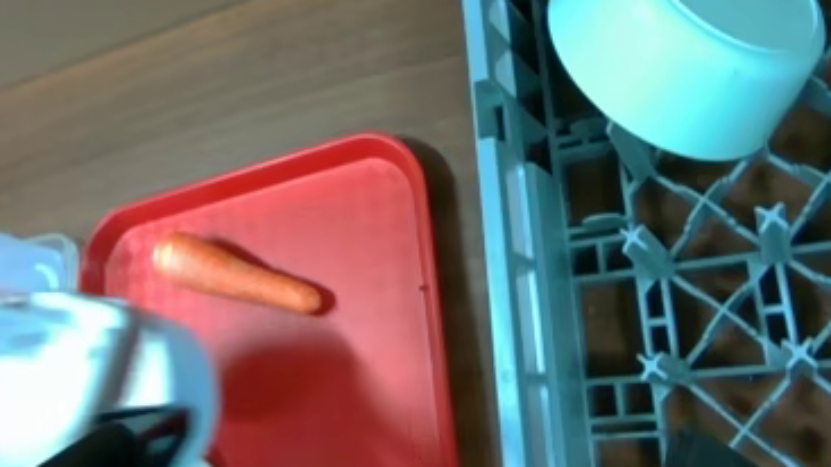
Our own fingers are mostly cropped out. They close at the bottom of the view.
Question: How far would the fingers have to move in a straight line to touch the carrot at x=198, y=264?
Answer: 16.2 inches

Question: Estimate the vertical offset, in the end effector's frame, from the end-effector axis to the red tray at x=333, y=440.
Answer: down 9.8 inches

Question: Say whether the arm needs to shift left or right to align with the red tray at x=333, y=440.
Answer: left

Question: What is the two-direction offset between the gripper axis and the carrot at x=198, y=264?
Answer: left 5.3 inches / down 6.8 inches

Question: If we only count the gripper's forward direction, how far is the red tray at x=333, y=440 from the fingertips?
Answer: 10.5 inches

